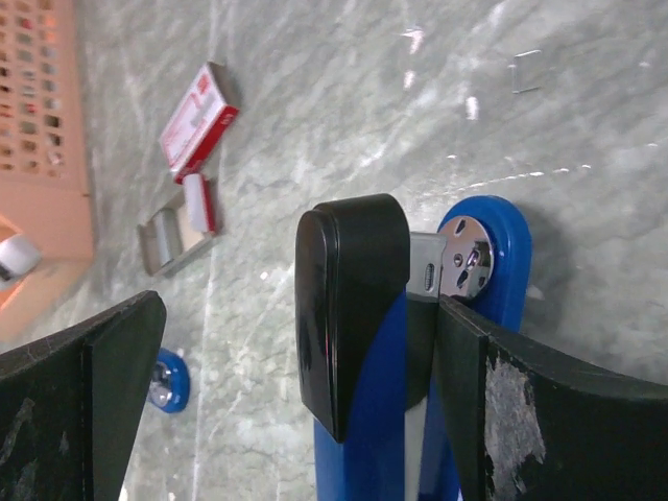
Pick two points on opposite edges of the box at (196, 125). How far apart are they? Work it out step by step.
Physical span ≈ 7.0 cm
Endpoints: (169, 168), (228, 77)
Span in the image = √((228 − 169)² + (168 − 77)²) = 108 px
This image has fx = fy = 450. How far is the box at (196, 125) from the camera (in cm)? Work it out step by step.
Distance from the camera = focal length × physical span ÷ span in the image = 450 × 7.0 ÷ 108 = 29.2 cm
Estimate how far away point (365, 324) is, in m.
0.114
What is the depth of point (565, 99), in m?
0.140
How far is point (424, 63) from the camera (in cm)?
17.5
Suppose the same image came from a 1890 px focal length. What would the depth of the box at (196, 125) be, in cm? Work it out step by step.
Distance from the camera = focal length × physical span ÷ span in the image = 1890 × 7.0 ÷ 108 = 122.5 cm
